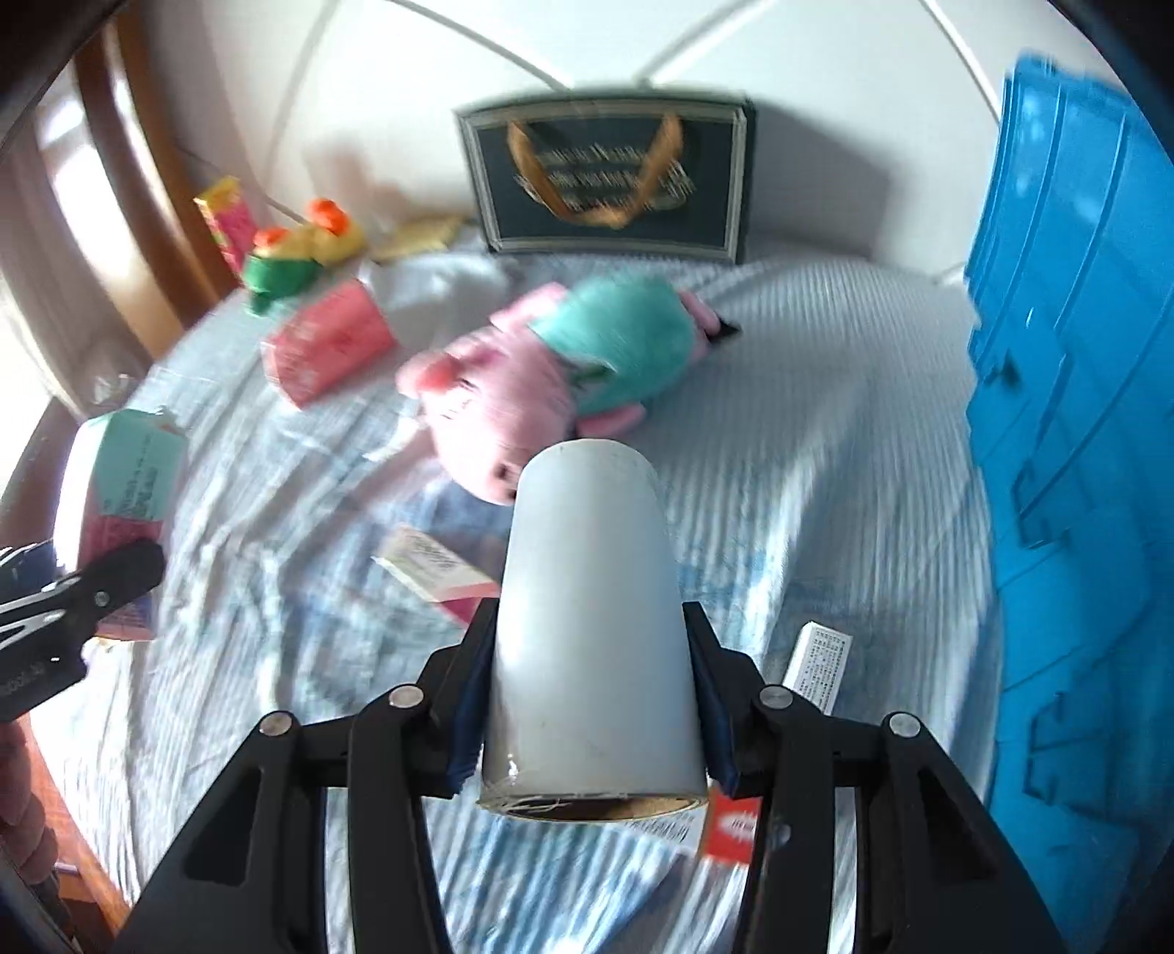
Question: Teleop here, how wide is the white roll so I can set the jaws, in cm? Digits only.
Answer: 4.2

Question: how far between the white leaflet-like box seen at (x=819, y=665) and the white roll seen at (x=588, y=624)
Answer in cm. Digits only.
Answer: 15.7

